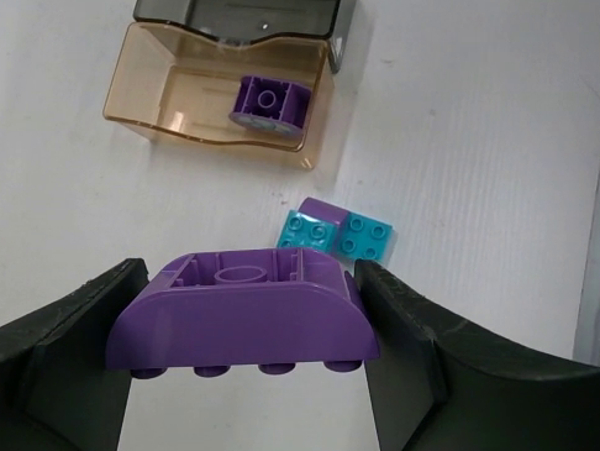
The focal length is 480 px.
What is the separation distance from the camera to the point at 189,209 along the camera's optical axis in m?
0.398

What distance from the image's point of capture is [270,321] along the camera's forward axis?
4.18 inches

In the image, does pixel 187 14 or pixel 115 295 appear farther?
pixel 187 14

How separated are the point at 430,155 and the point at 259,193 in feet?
0.438

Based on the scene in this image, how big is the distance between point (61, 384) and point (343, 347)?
58mm

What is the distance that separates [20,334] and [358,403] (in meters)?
0.298

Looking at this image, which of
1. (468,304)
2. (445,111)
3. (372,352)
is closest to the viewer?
(372,352)

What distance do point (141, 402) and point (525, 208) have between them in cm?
32.5

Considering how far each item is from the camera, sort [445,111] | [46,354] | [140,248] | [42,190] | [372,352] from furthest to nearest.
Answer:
[42,190] > [140,248] > [445,111] > [372,352] > [46,354]

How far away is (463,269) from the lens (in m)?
0.348

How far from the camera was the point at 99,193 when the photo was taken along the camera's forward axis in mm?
418

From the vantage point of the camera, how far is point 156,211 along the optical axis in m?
0.404

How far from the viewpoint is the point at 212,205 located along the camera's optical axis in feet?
1.293

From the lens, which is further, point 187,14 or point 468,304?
point 187,14

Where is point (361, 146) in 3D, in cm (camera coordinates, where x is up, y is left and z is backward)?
(6.1, -4.7, -37.7)

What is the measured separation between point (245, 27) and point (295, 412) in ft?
1.037

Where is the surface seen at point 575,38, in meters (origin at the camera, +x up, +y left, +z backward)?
(0.135, -0.198, -0.357)

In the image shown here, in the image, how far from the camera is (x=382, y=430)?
0.120 metres

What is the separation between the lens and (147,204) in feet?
1.333

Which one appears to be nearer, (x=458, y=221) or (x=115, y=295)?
(x=115, y=295)

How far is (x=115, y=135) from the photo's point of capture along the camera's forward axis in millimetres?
424

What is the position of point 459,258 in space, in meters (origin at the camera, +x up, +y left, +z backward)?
(-0.023, -0.112, -0.350)

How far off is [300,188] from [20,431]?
31.8 cm
